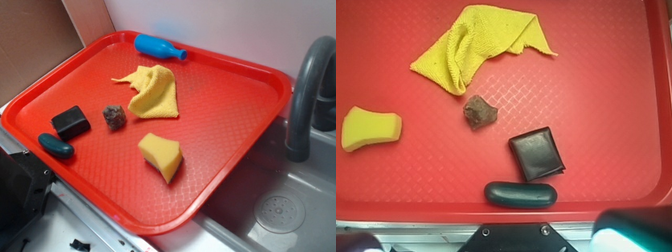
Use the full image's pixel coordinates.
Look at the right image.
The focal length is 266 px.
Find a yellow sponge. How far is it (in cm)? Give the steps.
Location: (371, 127)
Endpoints: (341, 129), (401, 129)
Size in the image = 401 - 341 = 60 px
Real size ≈ 5.9 cm
Depth = focal length · real size / size in the image = 266 · 5.9 / 60 = 26.2 cm
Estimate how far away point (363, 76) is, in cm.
28.8
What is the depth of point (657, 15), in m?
0.286
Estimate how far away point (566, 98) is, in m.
0.286
